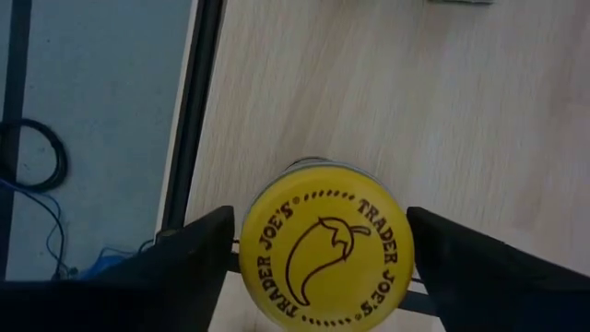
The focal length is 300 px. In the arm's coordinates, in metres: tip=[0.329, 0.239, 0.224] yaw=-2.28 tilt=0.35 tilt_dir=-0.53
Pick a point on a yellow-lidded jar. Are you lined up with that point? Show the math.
Yellow-lidded jar: at (328, 244)
Spot straight below the gripper: (324, 221)
Gap right in the image: about 0.001 m
Gap up in the image: about -0.001 m
Image right, in the arm's axes = (cos(yaw), sin(yaw)) = (cos(-2.28), sin(-2.28)) = (-0.651, -0.759)
Image up, in the arm's axes = (-sin(yaw), cos(yaw)) = (0.759, -0.651)
Move = gap right * image right + gap up * image up = 0.001 * (-0.651, -0.759) + (-0.001) * (0.759, -0.651) = (-0.001, 0.000) m
Target = tip + move = (0.329, 0.239) + (-0.001, 0.000) = (0.328, 0.239) m
Distance to move = sqrt((-0.001)^2 + 0.000^2) = 0.001 m
Lined up (within 0.02 m)? 0.001 < 0.02, so yes
